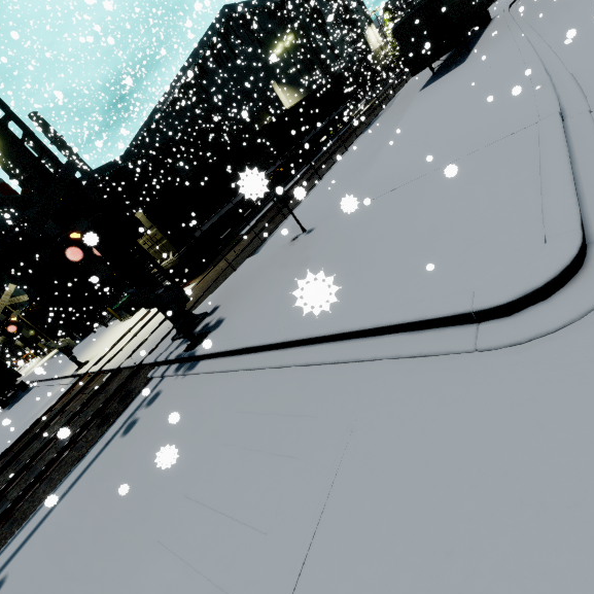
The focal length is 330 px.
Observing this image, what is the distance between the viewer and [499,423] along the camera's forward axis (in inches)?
113

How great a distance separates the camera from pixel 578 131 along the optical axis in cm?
575

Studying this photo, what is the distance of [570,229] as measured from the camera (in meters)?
3.73

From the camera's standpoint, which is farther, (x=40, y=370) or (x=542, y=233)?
(x=40, y=370)

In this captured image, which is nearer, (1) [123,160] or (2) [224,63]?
(1) [123,160]

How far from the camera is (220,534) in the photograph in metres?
3.77

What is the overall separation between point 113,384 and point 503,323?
1192 centimetres

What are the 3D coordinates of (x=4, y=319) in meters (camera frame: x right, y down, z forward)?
(-13.69, 1.09, 15.60)

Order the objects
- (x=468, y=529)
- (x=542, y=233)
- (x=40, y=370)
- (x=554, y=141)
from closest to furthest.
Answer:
(x=468, y=529) → (x=542, y=233) → (x=40, y=370) → (x=554, y=141)

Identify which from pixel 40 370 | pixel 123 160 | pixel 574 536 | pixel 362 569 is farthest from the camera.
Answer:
pixel 123 160

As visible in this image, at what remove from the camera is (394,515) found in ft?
9.19

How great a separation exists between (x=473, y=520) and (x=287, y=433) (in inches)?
97.0

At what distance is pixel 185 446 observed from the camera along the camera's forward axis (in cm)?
572

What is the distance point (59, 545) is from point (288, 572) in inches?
209

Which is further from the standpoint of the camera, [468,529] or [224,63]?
[224,63]

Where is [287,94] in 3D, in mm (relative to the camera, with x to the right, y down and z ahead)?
(-1078, -23638, 39043)

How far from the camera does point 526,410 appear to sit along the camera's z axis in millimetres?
2809

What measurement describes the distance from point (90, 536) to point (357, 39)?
7046 centimetres

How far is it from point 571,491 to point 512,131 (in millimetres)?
7275

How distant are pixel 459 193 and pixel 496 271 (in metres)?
2.88

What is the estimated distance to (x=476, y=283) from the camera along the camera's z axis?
402cm

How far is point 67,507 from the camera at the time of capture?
6678 mm

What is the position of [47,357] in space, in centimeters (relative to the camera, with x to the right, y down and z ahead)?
(-2725, 670, 3628)
